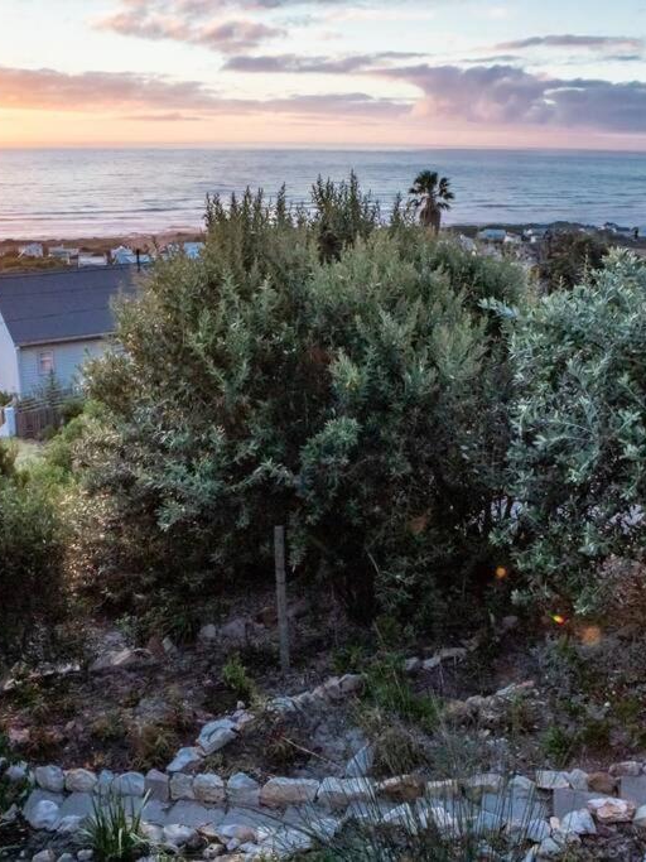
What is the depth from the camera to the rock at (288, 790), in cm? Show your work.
Edge pixels: (259, 792), (316, 792)
Physical span across the view ≈ 31.9 cm
Span in the image = 316 - 259 = 57 px
Focal length ≈ 850 px
Depth = focal length × physical span / span in the image = 850 × 31.9 / 57 = 475.7 cm
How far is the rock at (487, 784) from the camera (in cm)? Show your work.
Edge pixels: (464, 791), (505, 779)
Physical span across the view ≈ 20.2 cm
Span in the image = √((505 - 464)² + (791 - 779)²) = 43 px
Depth = focal length × physical span / span in the image = 850 × 20.2 / 43 = 399.3 cm
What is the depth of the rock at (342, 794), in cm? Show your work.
Edge pixels: (316, 792), (374, 795)
Physical span across the view ≈ 30.5 cm
Span in the image = √((374 - 316)² + (795 - 792)²) = 58 px
Depth = focal length × physical span / span in the image = 850 × 30.5 / 58 = 447.0 cm
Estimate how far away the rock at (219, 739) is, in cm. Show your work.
Edge pixels: (198, 747), (235, 722)
Physical span across the view ≈ 28.5 cm
Span in the image = √((235 - 198)² + (747 - 722)²) = 45 px
Depth = focal length × physical span / span in the image = 850 × 28.5 / 45 = 538.3 cm
